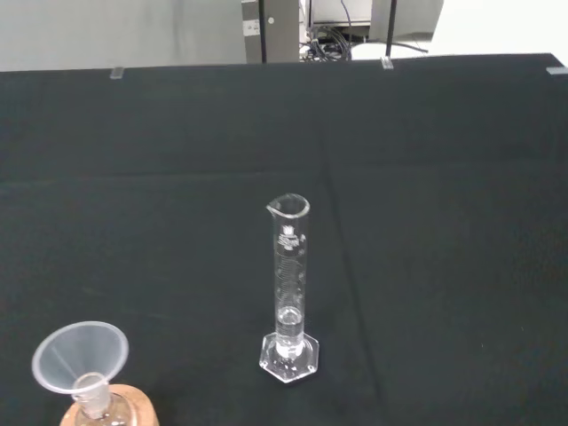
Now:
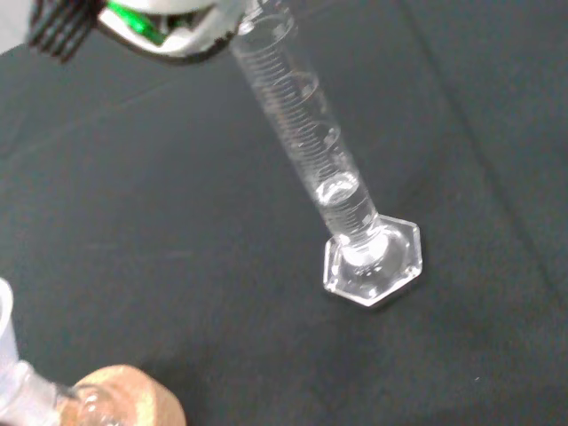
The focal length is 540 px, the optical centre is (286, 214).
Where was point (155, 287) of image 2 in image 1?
[140, 332]
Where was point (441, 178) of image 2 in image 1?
[337, 317]
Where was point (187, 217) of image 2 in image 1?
[167, 288]
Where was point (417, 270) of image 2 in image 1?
[314, 368]
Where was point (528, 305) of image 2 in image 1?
[366, 404]
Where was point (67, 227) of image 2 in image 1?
[65, 264]
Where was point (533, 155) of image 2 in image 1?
[387, 320]
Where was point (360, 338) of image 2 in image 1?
[275, 400]
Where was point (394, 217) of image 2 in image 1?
[309, 335]
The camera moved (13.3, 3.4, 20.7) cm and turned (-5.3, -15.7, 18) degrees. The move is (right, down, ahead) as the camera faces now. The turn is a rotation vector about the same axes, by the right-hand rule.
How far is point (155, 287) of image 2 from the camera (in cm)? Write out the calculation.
Match in image 1: (140, 332)
Lens distortion: small
Corrected for the turn = (140, 332) rotated by (5.3, 15.7, -18) degrees = (324, 294)
Parallax in x = 324 - 155 = 169 px
Pixels from centre = 324 - 286 = 38 px
Depth = (focal length * move right - pixels from centre * move ahead) / parallax = (540 * 13.3 - 38 * 20.7) / 169 = (7182 - 786.6) / 169 = 6395.4 / 169 = 37.8 cm
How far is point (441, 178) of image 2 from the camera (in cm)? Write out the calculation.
Match in image 1: (337, 317)
Lens distortion: small
Corrected for the turn = (337, 317) rotated by (5.3, 15.7, -18) degrees = (514, 226)
Parallax in x = 514 - 441 = 73 px
Pixels from centre = 514 - 286 = 228 px
Depth = (focal length * move right - pixels from centre * move ahead) / parallax = (540 * 13.3 - 228 * 20.7) / 73 = (7182 - 4719.6) / 73 = 2462.4 / 73 = 33.7 cm
